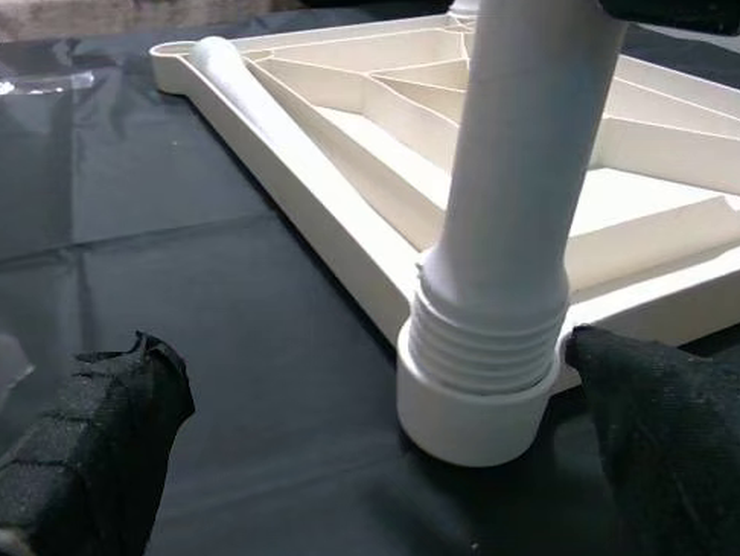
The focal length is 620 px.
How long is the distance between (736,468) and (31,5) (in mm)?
1294

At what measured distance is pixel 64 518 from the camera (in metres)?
0.062

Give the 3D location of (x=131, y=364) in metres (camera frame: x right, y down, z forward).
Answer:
(-0.033, 0.012, 0.086)

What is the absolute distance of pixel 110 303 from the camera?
12.42 inches

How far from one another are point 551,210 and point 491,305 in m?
0.033

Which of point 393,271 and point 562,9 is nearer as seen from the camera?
point 562,9

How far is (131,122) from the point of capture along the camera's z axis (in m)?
0.538

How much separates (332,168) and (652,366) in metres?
0.300

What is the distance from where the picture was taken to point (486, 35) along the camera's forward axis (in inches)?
6.09

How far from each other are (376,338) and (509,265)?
0.397ft

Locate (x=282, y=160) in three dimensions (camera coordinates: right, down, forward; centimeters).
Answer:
(-5.2, -7.0, 37.6)

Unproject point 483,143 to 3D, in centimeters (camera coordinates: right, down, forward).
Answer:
(3.0, -3.5, 16.7)

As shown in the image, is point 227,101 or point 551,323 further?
point 227,101

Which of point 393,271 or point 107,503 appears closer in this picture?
point 107,503

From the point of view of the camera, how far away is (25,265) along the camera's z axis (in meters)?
0.347

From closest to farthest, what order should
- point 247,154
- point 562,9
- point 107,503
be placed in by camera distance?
point 107,503, point 562,9, point 247,154

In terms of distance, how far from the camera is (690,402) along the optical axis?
76 millimetres

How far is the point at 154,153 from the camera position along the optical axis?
1.581 ft

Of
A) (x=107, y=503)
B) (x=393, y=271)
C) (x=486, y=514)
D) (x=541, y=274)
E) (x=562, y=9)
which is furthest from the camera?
(x=393, y=271)

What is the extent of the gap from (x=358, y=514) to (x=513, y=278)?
9.7cm

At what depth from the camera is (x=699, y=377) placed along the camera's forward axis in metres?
0.078

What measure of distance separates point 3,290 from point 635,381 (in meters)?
0.333

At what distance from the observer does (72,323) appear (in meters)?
0.301
